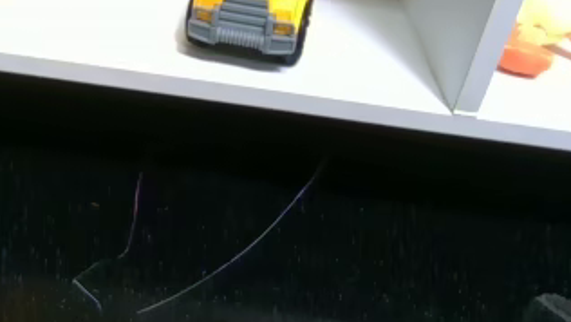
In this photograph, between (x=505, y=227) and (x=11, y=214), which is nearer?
(x=11, y=214)

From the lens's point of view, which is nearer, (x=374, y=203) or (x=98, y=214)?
(x=98, y=214)

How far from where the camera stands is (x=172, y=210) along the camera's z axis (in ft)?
1.152

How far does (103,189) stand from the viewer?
35.5 cm

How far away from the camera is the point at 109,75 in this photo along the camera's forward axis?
288mm

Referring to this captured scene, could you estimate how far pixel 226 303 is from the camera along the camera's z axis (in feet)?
0.989

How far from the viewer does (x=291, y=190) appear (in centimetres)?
38.9

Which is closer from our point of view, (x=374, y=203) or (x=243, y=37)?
(x=243, y=37)

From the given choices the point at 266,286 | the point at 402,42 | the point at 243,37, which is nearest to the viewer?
the point at 243,37

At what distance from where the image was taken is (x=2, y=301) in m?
0.273

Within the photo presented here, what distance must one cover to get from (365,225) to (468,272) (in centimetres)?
6.4

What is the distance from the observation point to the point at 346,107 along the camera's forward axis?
306 mm

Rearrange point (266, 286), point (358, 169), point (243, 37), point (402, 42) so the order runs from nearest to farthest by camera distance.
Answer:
point (243, 37) < point (266, 286) < point (402, 42) < point (358, 169)

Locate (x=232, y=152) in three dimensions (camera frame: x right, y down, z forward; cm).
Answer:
(-3.8, -0.6, 41.1)

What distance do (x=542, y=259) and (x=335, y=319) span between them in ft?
0.496

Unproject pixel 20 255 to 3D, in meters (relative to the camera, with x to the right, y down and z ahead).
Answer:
(-0.142, 0.051, 0.298)

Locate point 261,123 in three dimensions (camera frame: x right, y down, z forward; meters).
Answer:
(-0.020, -0.028, 0.449)

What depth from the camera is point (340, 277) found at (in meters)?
0.333

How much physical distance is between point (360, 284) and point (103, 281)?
140 millimetres

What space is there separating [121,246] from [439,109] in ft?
0.608

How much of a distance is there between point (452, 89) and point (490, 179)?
0.483ft

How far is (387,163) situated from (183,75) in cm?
19.6

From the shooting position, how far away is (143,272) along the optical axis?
0.307 m
